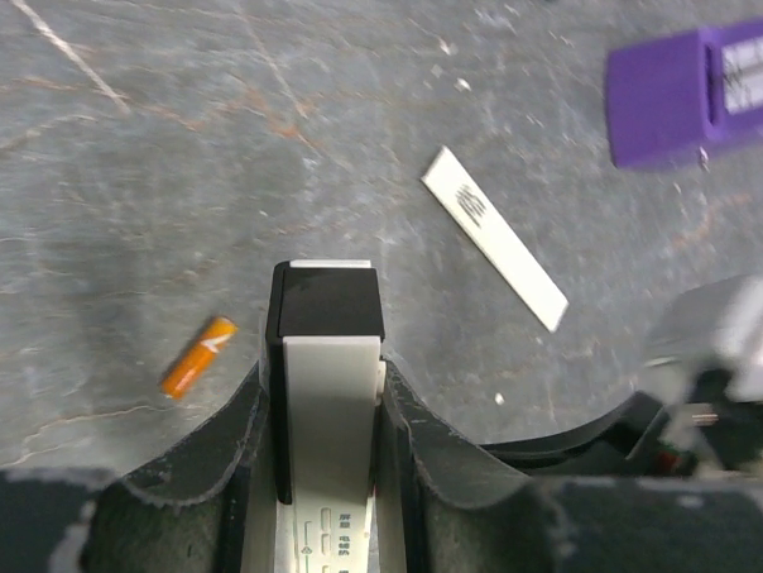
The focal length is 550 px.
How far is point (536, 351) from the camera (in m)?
0.379
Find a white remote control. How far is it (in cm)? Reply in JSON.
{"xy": [329, 431], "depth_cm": 11.7}
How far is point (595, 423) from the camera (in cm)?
21.4
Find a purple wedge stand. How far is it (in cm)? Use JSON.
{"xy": [715, 76], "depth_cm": 38.2}
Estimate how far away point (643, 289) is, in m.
0.454
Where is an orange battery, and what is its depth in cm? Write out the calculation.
Location: (198, 358)
Edges: (165, 394), (227, 319)
Apparent size = √((227 − 165)² + (394 − 319)²) = 97 px
True size ≈ 4.3 cm
Depth = focal length × true size ÷ apparent size = 550 × 4.3 ÷ 97 = 24.4 cm
